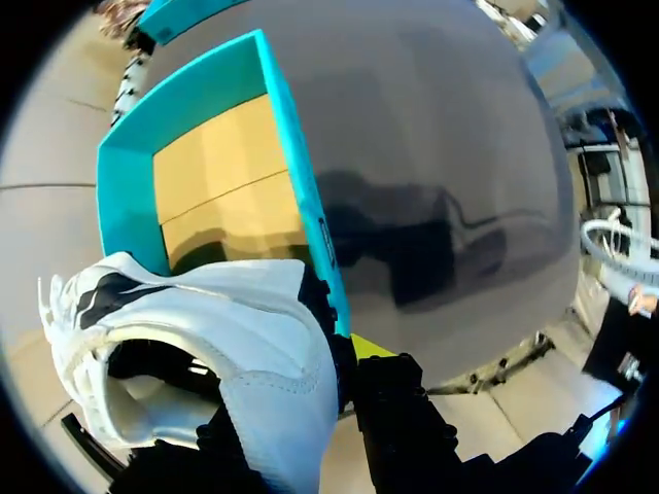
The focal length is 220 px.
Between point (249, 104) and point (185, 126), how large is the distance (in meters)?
0.117

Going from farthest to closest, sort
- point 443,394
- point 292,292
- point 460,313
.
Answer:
point 443,394 > point 460,313 > point 292,292

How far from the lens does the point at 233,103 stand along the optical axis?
0.860ft

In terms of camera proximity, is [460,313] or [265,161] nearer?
[265,161]

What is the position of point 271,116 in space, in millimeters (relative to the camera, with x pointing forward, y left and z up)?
(275, 85, 204)

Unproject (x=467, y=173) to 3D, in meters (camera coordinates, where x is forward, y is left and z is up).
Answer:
(0.278, -0.223, 0.125)

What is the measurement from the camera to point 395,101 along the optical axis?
267mm

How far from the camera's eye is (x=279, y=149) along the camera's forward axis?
28.3cm

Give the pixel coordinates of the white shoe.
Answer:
(216, 350)

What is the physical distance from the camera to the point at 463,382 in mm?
1176

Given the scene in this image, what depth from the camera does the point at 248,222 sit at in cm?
30.1

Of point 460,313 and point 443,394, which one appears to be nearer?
point 460,313

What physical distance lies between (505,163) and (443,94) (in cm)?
16.3

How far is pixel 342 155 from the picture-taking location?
0.939 ft

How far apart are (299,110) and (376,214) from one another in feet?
0.647

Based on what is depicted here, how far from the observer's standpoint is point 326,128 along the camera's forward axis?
281mm

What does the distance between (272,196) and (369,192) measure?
0.446ft

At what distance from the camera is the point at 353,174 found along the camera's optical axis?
0.950 feet
